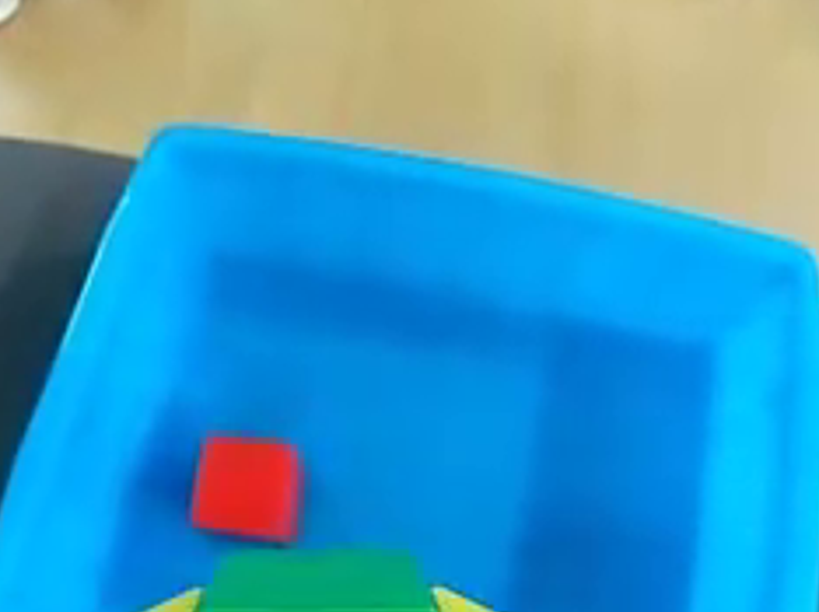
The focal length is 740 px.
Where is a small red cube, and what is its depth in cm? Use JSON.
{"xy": [246, 480], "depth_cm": 22.6}
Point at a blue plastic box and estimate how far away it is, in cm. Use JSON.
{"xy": [540, 386], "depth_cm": 26.3}
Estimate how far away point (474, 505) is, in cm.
24.8
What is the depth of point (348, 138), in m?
1.22
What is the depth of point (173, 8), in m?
1.40
